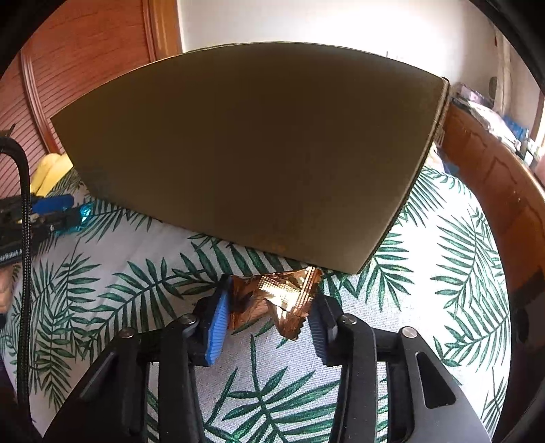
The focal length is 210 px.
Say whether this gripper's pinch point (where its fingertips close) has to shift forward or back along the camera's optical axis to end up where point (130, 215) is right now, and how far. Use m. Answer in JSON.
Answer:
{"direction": "forward", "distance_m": 0.043}

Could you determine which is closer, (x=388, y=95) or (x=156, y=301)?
(x=388, y=95)

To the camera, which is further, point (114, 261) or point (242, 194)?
point (114, 261)

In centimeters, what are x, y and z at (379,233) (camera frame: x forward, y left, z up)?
(9.1, -5.4, -0.4)

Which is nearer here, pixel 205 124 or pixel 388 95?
pixel 388 95

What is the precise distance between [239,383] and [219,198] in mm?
103

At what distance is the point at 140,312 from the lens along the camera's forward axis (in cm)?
11.4

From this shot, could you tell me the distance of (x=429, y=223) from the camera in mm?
152

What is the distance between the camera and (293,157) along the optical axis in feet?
0.251

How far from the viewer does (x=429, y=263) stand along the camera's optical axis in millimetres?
128

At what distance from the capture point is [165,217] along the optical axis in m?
0.156

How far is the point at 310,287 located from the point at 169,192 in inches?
3.99

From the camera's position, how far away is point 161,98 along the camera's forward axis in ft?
0.227

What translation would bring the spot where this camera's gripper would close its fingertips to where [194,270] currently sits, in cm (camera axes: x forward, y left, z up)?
(0.7, 5.1, 0.6)

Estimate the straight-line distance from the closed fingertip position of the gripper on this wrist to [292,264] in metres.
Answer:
0.020

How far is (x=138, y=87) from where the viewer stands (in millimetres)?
65

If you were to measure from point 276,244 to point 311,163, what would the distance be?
6.4 cm

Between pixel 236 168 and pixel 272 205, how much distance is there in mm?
25

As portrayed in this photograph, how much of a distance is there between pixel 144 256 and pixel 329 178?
0.143 meters

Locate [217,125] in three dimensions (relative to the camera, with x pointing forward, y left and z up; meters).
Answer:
(0.074, 0.019, 0.039)

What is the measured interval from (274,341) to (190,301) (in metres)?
0.058

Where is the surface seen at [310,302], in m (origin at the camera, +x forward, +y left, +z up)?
(0.092, -0.020, -0.036)

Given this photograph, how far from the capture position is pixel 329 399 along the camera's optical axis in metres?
0.080

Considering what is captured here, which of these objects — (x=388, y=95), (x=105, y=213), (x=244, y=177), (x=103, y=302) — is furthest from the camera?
(x=105, y=213)

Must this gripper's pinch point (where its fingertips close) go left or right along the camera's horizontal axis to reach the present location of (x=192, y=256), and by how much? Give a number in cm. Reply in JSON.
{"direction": "left", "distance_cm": 5.4}

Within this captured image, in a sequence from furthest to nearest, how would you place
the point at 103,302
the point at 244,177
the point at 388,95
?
1. the point at 103,302
2. the point at 244,177
3. the point at 388,95

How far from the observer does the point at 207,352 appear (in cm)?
6.3
